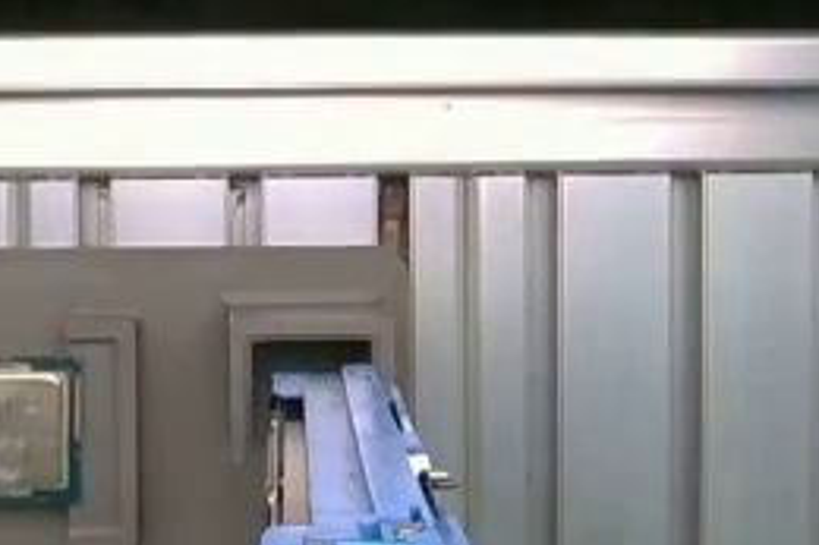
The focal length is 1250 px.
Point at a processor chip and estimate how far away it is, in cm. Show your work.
Location: (4, 414)
Endpoints: (6, 360), (6, 502)
Size in pixels = 502 - 360 = 142 px
Physical size ≈ 3.6 cm
Depth = focal length × physical size / size in pixels = 1250 × 3.6 / 142 = 31.7 cm
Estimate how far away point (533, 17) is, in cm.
117.1
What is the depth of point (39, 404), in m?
0.311
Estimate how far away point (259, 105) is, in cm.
33.4
